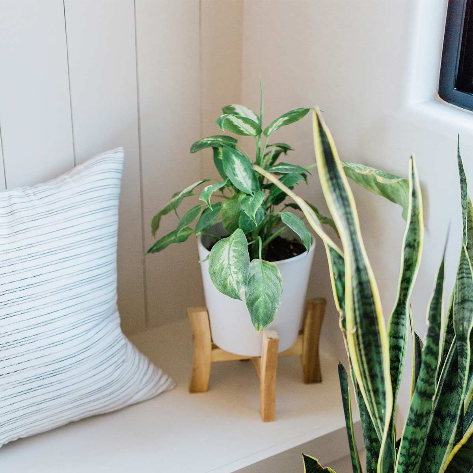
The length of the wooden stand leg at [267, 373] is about 0.5ft.
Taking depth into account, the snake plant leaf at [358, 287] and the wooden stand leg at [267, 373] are 1.3ft apart.
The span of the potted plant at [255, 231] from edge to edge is 1.2ft.
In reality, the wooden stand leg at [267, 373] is 0.1ft wide.
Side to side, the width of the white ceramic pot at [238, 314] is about 0.5ft.
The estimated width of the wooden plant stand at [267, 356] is 0.7ft.
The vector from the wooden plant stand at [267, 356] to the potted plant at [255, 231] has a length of 0.6ft.
